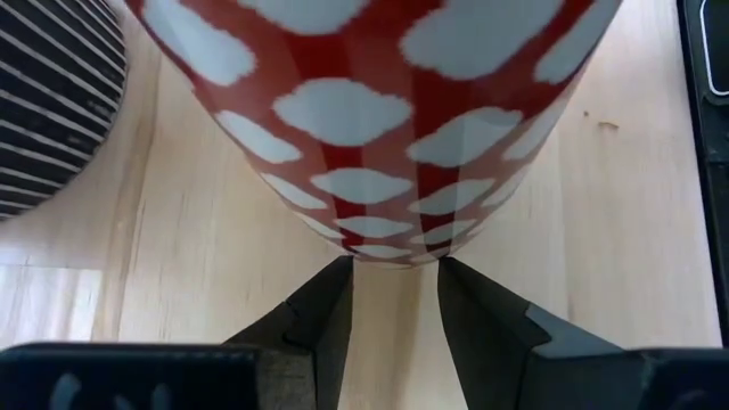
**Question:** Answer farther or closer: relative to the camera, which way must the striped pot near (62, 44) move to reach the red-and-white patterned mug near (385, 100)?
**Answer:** closer

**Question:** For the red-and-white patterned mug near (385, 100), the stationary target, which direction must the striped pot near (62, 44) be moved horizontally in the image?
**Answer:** right

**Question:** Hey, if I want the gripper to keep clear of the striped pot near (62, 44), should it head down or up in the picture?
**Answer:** down

